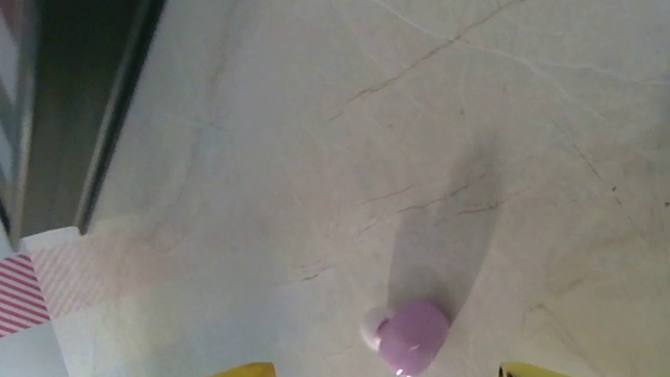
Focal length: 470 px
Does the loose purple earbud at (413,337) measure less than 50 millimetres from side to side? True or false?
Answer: true
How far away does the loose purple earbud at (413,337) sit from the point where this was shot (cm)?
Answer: The camera is 11.4 centimetres from the loose purple earbud at (413,337).
